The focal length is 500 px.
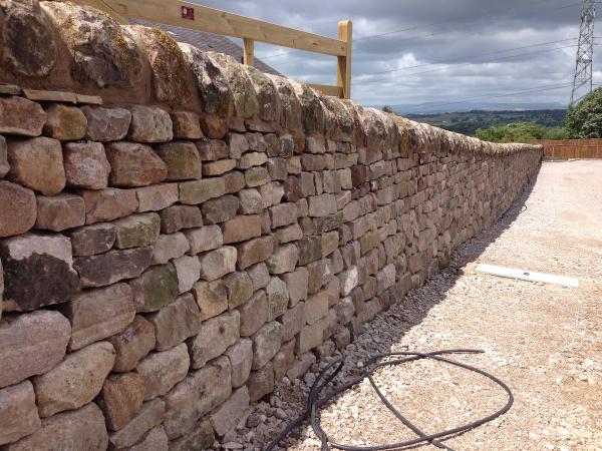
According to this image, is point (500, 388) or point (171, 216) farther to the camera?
point (500, 388)

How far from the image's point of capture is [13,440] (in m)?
1.66

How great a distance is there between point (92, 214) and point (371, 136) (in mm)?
3023

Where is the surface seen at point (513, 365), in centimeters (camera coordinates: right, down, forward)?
(171, 113, 407)

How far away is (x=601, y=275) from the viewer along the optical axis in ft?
23.3

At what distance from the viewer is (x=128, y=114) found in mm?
2078

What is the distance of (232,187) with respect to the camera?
280cm

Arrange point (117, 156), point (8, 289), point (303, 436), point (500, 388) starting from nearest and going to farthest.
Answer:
point (8, 289), point (117, 156), point (303, 436), point (500, 388)

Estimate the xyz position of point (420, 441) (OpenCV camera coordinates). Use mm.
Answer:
(702, 1266, 2951)

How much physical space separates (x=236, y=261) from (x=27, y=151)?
1365 mm

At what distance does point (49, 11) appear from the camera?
1.81 meters

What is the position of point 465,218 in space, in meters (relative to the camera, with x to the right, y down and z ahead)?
(2.82, -0.11, 8.66)

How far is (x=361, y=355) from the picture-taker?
4082 millimetres

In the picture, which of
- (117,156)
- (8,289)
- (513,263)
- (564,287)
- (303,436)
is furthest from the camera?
(513,263)

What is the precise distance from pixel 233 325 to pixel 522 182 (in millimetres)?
18254

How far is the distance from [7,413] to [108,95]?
121 centimetres

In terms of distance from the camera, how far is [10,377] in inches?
64.7

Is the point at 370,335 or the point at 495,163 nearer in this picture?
the point at 370,335

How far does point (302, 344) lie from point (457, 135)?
17.9 feet

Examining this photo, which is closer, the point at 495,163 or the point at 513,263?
the point at 513,263

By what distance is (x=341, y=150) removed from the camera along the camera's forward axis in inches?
161

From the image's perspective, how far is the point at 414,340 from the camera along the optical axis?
176 inches

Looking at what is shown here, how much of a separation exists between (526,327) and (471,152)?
4.58 m
